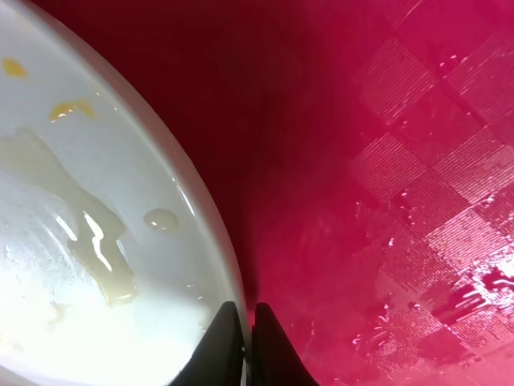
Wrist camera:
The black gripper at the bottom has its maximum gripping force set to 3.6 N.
1. Do I correct left or right to get aligned with the plate at (35, 236)?
left
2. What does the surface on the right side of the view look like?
It is a shiny red surface with a checkered texture.
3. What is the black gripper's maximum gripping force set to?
The black gripper's maximum gripping force is set to 3.6 N.
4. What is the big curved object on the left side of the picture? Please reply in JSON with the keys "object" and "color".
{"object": "plate or shallow dish", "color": "white"}
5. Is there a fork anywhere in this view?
No, there is no fork.
